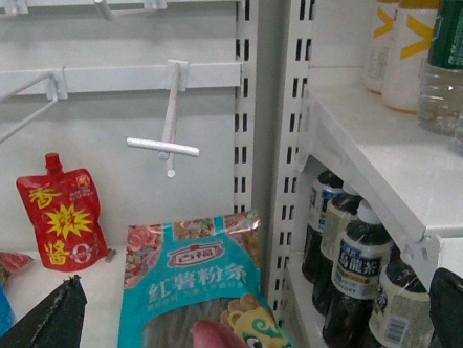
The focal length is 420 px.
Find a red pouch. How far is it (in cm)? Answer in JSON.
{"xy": [65, 221], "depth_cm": 57.1}
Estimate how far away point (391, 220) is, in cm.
30.9
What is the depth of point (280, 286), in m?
0.742
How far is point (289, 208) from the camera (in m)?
0.657
